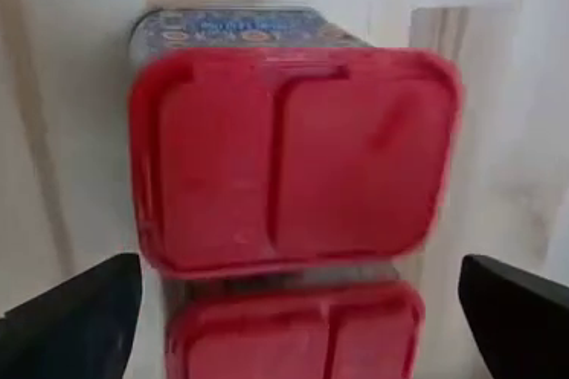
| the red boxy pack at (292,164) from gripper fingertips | 2.6 cm |
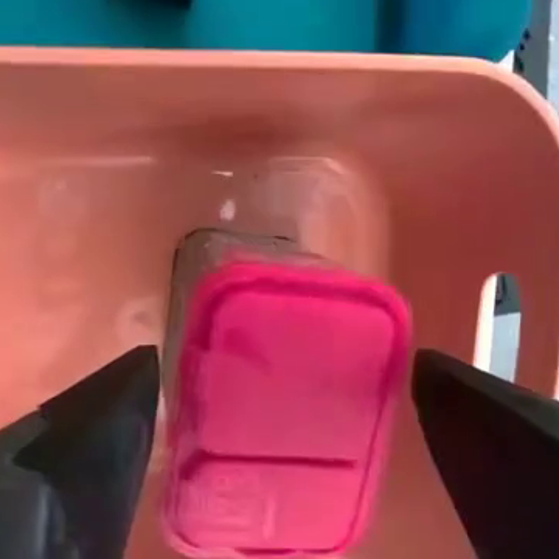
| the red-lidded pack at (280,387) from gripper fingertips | 0.9 cm |
